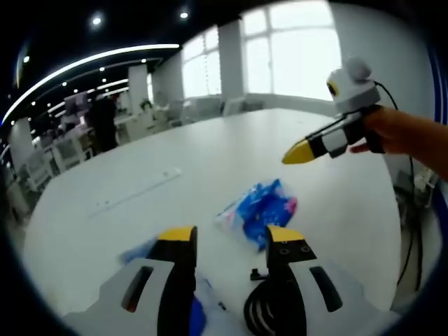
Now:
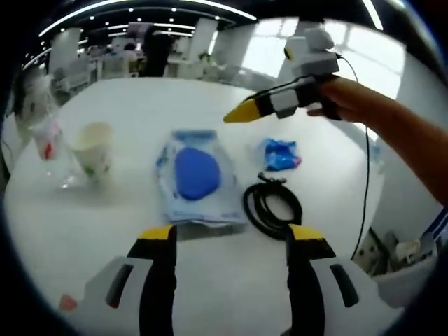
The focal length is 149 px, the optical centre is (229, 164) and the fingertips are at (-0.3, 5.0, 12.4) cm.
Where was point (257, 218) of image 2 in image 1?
[266, 326]
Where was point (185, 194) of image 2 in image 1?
out of view
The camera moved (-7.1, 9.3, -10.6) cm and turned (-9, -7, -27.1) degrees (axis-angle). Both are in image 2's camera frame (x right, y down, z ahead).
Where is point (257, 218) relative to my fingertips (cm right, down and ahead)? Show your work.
Same point in image 1: (266, 326)
Lens distortion: too large to triangulate
Estimated depth ~ 21.2 cm
Right of the camera ~ 4.3 cm
Down from the camera ~ 8.1 cm
From the fingertips = (right, down, depth) - fingertips = (4.3, 8.1, 21.2) - (-0.3, 5.0, 12.4) = (4.6, 3.1, 8.8) cm
Between the fingers? no
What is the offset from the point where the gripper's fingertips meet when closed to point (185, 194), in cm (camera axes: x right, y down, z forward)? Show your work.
Same point in image 1: out of view, so can't triangulate
Estimated depth ~ 19.9 cm
Right of the camera ~ -6.3 cm
Down from the camera ~ 4.3 cm
From the fingertips = (right, down, depth) - fingertips = (-6.3, 4.3, 19.9) - (-0.3, 5.0, 12.4) = (-6.0, -0.7, 7.5) cm
Between the fingers? no
